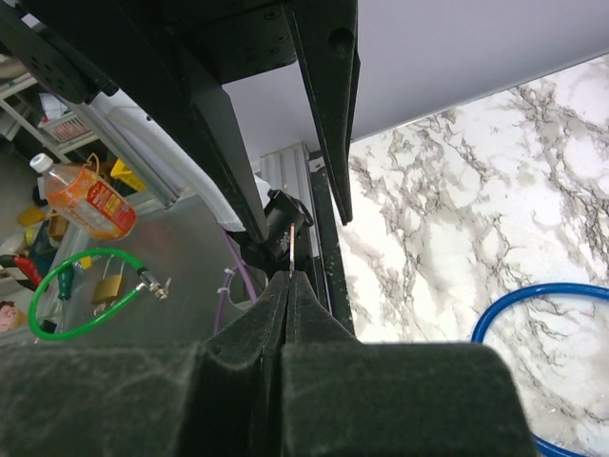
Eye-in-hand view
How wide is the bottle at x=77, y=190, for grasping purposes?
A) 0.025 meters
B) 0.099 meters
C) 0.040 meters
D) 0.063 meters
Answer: B
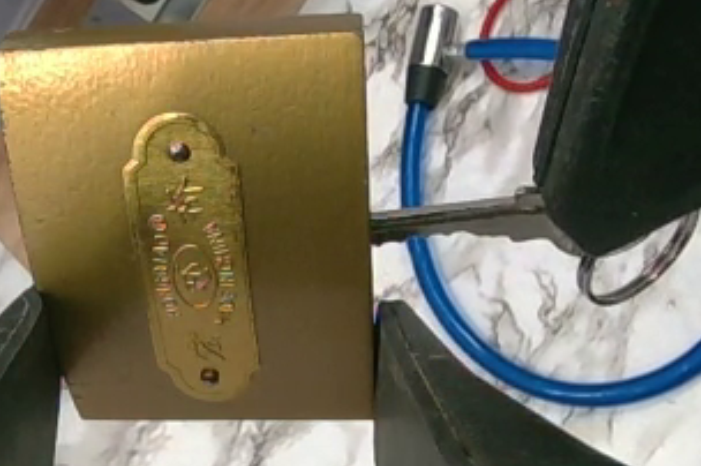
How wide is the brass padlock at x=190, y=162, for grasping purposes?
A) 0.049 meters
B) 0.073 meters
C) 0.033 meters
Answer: A
